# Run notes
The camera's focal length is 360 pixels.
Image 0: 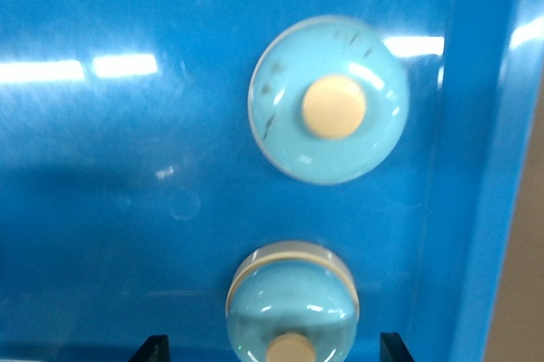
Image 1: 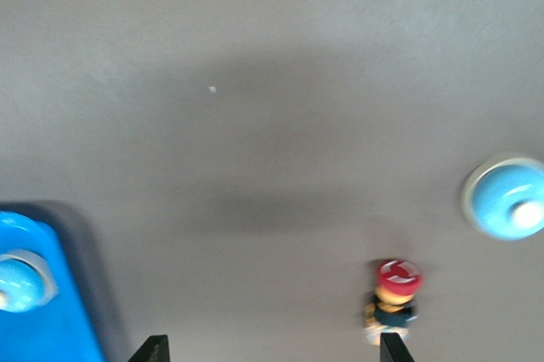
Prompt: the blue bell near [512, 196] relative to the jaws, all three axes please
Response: Right: 0.17 m; up: 0.06 m; forward: 0.10 m

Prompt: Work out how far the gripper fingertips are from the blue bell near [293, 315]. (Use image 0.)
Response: 0.03 m

